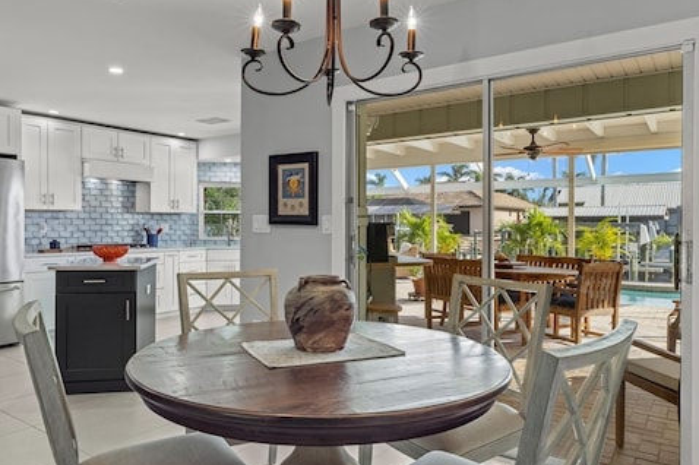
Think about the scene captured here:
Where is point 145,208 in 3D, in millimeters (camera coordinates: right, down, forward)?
(-2712, -322, 7366)

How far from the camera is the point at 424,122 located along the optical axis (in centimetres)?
353

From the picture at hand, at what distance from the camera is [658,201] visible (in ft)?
9.43

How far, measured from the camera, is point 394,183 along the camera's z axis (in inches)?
145

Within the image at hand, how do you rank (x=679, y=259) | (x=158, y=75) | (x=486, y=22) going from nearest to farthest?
(x=679, y=259) < (x=486, y=22) < (x=158, y=75)

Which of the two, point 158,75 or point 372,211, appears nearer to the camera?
point 372,211

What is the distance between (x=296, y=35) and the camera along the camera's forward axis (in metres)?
3.85

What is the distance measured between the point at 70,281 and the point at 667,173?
3.77m

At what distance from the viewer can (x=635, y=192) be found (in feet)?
10.1

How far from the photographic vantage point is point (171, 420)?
1381mm

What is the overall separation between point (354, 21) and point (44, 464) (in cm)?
299

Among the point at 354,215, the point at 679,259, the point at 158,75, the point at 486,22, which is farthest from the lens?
the point at 158,75

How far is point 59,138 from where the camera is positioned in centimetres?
624

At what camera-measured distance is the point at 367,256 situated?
3.80 meters

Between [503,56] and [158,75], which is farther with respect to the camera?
[158,75]

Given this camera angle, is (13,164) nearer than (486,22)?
No

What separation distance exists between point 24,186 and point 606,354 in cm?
594

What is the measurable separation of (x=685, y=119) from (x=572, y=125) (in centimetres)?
90

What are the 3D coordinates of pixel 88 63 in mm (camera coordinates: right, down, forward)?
(-2058, -1331, 4335)

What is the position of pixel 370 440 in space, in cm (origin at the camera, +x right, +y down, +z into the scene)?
(5, 47, 127)

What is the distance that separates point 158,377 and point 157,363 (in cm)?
17

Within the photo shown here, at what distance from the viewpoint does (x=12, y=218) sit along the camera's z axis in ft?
17.4

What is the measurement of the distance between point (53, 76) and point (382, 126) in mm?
2980
